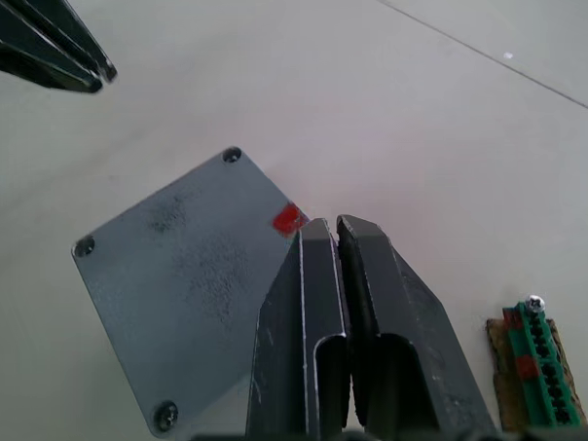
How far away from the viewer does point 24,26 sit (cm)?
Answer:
9.5
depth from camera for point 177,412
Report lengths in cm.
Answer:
10.1
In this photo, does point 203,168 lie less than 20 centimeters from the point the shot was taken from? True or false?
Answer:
True
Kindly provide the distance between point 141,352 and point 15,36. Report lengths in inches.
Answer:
3.5
